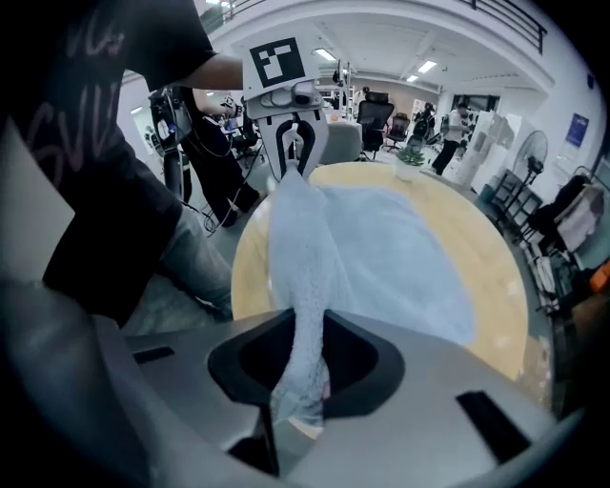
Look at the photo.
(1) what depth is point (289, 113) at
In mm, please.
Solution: ~159 millimetres
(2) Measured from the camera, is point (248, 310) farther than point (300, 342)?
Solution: yes
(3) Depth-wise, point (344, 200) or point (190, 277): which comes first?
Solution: point (344, 200)
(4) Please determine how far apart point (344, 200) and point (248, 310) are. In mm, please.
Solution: ~218 millimetres
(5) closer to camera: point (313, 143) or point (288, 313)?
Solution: point (288, 313)
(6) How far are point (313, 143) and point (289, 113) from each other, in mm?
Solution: ~54 millimetres
